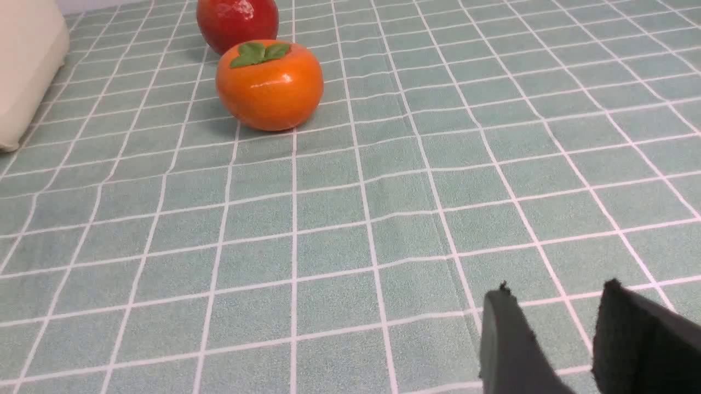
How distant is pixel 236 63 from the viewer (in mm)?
381

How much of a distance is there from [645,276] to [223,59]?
32.7 centimetres

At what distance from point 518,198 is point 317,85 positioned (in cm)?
18.0

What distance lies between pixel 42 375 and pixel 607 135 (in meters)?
0.38

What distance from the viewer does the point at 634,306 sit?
0.318ft

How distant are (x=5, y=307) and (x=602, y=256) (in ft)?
1.15

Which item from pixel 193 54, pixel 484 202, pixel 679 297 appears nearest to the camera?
pixel 679 297

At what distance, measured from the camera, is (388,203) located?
33.1 centimetres

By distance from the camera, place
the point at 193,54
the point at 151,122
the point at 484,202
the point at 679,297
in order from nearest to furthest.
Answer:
the point at 679,297 → the point at 484,202 → the point at 151,122 → the point at 193,54

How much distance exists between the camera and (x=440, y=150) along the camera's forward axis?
368 millimetres

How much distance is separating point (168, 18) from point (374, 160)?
0.43 m

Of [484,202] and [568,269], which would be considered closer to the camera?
[568,269]

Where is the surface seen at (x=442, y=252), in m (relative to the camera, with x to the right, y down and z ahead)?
(0.048, 0.028, 0.293)

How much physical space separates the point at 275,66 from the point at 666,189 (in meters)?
0.28

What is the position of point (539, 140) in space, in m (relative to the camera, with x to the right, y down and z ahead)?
(0.130, -0.048, 0.363)

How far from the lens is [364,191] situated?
13.52 inches

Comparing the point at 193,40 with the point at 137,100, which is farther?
the point at 193,40

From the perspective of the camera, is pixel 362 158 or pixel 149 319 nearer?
pixel 149 319

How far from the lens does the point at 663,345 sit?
0.09 meters

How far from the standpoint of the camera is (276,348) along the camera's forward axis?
0.26m

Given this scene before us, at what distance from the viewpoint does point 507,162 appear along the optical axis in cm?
35.0

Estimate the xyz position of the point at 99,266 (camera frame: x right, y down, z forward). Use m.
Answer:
(-0.166, 0.038, 0.317)

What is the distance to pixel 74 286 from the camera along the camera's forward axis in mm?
306
